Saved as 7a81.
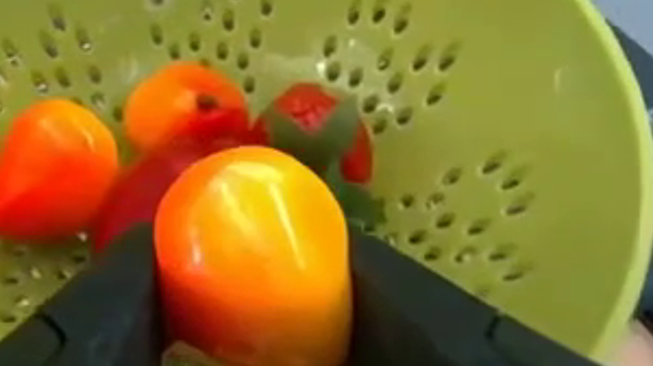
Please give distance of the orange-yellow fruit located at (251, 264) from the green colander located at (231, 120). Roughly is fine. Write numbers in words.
eight centimetres
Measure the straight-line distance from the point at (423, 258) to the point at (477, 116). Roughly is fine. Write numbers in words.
three centimetres
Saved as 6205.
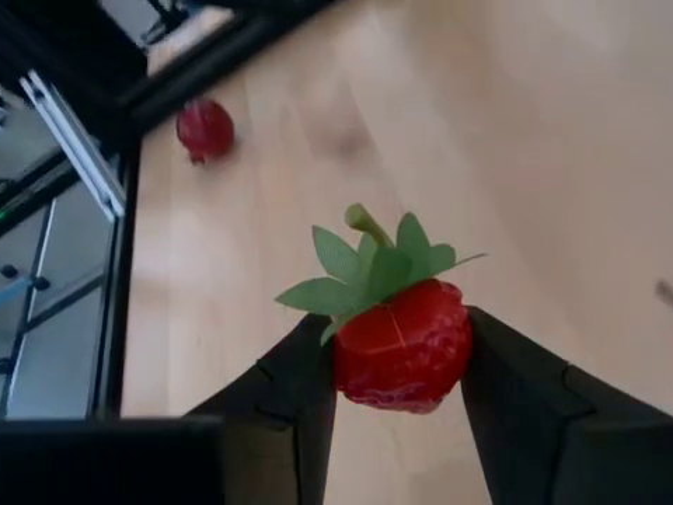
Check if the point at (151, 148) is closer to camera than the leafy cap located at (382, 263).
nope
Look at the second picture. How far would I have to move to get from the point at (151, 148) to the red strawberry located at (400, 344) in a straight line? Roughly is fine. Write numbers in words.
forty-six centimetres
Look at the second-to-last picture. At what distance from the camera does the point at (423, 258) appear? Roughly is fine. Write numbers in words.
seventeen centimetres
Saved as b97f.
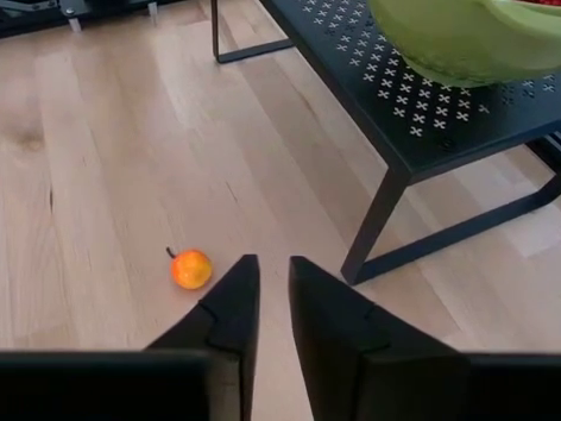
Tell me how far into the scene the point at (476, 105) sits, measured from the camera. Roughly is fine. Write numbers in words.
twenty-three centimetres
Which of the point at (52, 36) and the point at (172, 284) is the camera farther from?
the point at (52, 36)
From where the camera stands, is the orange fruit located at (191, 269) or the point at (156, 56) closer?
the orange fruit located at (191, 269)
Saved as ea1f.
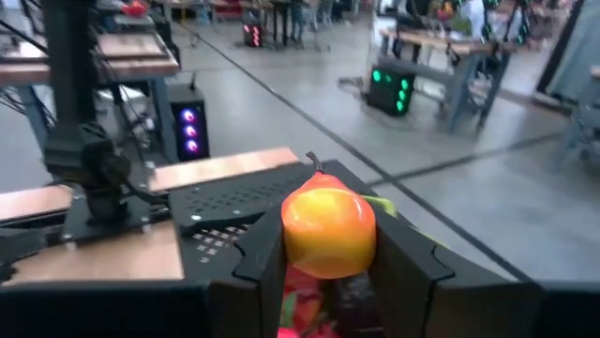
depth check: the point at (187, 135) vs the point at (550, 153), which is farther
the point at (550, 153)
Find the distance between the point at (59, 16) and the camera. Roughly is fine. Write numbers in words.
thirty-seven centimetres
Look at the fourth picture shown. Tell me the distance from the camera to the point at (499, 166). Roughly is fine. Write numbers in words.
two hundred fifty-four centimetres
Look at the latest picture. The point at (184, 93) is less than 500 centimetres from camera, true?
yep
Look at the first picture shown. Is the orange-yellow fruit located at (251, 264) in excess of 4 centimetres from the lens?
yep
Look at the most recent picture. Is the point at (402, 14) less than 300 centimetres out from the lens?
nope
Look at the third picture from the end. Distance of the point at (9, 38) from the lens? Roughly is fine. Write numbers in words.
forty-one centimetres
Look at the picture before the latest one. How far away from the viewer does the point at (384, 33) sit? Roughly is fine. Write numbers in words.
twenty-two centimetres
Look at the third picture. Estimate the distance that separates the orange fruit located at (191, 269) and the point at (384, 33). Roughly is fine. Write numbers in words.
twenty-one centimetres
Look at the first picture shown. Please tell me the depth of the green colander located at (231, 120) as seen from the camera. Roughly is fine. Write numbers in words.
seventeen centimetres
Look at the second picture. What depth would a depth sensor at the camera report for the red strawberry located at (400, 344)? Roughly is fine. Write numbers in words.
nine centimetres
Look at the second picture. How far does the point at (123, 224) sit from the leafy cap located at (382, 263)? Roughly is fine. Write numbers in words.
thirty-nine centimetres
